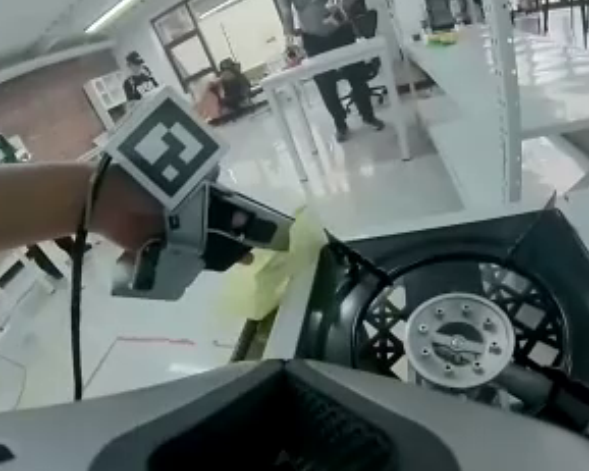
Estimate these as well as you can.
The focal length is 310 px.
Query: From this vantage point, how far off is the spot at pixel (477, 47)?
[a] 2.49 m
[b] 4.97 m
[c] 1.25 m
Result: [c] 1.25 m
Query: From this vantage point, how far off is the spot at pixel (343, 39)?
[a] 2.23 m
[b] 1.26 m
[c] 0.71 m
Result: [a] 2.23 m
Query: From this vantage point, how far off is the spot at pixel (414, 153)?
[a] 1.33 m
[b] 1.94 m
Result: [b] 1.94 m
